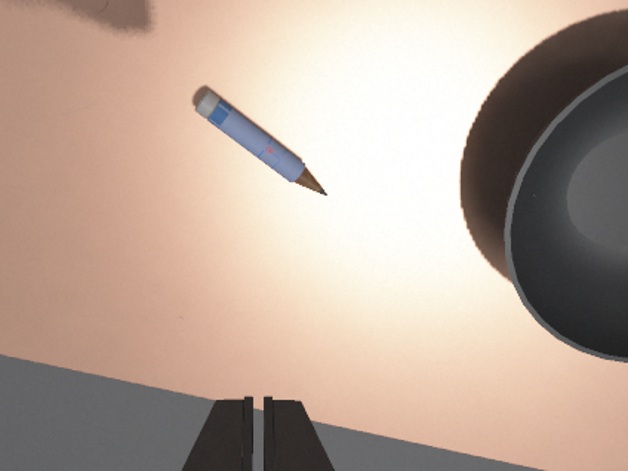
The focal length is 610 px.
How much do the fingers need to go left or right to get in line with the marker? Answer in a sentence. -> To line the gripper up with the marker, it needs to move 0.1 cm to the left.
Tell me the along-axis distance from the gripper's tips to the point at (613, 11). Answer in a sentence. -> Counting only the direction the gripper points, the point at (613, 11) is ahead of the jaw tips by 22.9 cm.
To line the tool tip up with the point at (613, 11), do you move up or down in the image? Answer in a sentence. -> Going by the hand-eye camera, the hand must shift toward the point at (613, 11) up.
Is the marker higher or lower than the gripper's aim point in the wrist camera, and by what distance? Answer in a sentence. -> To line the gripper up with the marker in its own frame, it must move 0.2 cm up.
